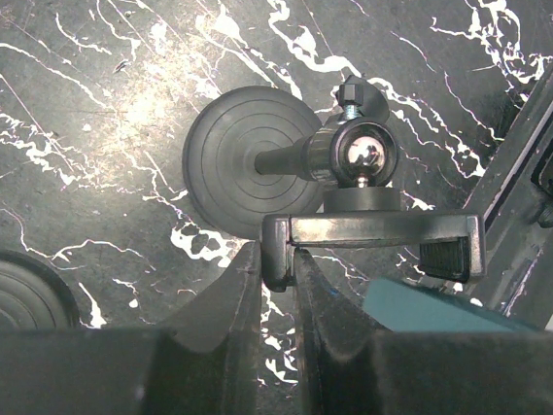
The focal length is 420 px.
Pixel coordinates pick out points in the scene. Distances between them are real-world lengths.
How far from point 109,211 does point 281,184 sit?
0.412 feet

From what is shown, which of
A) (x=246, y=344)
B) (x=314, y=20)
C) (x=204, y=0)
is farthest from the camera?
(x=314, y=20)

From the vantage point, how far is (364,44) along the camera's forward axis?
33.8 cm

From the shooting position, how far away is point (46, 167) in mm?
280

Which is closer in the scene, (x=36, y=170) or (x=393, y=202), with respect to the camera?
(x=393, y=202)

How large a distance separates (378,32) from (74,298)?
0.307m

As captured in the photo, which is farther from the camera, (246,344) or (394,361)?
(246,344)

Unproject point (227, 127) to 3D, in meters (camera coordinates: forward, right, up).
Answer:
(0.311, -0.035, 0.059)

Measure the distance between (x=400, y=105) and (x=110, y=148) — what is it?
23.1cm

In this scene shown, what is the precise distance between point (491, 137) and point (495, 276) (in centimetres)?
13.1

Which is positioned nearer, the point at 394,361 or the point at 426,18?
the point at 394,361

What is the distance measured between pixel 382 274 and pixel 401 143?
11.3 cm

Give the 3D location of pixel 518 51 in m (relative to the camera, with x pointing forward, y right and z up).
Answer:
(0.383, 0.224, 0.144)

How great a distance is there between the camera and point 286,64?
320 millimetres

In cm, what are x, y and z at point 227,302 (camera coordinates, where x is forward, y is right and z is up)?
(9.2, -1.1, -2.1)

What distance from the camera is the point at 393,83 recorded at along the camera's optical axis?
13.69 inches

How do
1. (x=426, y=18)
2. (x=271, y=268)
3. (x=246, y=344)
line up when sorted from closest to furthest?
(x=246, y=344) < (x=271, y=268) < (x=426, y=18)

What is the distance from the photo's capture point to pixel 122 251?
298 millimetres

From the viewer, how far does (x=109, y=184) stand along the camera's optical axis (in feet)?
0.957

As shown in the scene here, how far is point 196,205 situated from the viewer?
1.014 ft

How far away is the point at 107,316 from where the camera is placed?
0.298 m

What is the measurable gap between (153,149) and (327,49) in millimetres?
155

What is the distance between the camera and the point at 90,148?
11.28 inches
